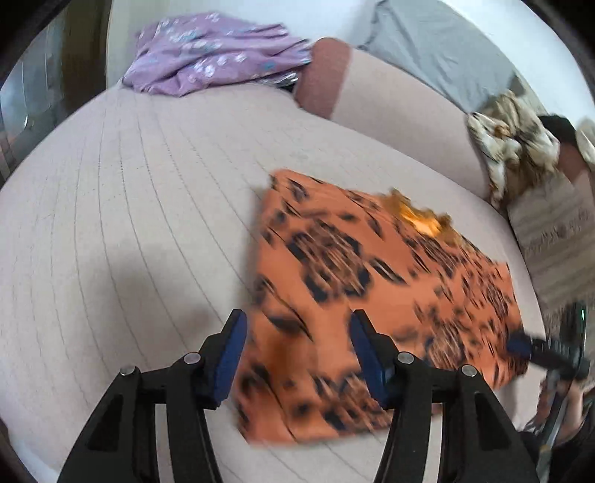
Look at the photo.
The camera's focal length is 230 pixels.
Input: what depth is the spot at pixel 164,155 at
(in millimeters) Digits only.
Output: 236
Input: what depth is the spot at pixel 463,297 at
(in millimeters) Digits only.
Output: 236
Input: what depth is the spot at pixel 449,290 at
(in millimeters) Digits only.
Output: 228
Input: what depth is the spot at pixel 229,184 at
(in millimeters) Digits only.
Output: 239
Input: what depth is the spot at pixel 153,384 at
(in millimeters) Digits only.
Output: 58
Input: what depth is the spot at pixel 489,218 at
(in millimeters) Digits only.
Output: 497
